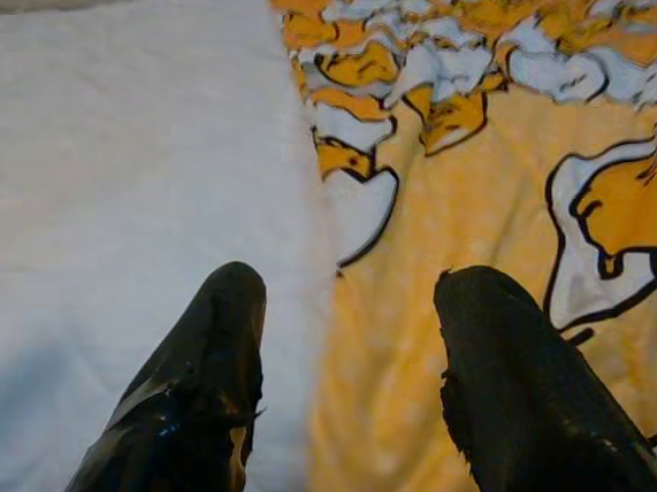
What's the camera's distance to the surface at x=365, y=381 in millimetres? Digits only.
268
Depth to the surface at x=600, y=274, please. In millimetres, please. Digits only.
303
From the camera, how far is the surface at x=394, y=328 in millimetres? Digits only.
285
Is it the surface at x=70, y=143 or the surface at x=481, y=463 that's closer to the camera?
surface at x=481, y=463
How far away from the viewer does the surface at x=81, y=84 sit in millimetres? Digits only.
667
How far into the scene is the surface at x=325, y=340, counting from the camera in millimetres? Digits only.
284
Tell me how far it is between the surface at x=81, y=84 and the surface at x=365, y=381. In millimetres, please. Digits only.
634
